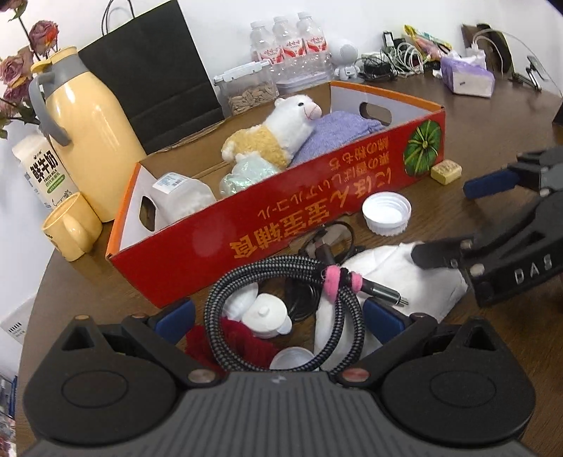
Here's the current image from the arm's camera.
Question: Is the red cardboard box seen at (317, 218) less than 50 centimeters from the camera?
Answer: yes

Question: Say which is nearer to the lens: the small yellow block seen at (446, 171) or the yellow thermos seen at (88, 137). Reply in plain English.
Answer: Depth-wise, of the small yellow block seen at (446, 171) and the yellow thermos seen at (88, 137), the nearer is the small yellow block.

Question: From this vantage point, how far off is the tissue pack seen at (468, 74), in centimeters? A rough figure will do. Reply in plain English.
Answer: The depth of the tissue pack seen at (468, 74) is 36 centimeters.

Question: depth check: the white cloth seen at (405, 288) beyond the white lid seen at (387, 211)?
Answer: no

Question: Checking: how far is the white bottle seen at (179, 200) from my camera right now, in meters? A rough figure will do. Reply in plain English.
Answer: The white bottle seen at (179, 200) is at a depth of 0.22 meters.

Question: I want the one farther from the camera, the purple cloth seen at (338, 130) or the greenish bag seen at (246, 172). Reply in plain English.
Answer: In this photo, of the purple cloth seen at (338, 130) and the greenish bag seen at (246, 172), the more distant one is the purple cloth.

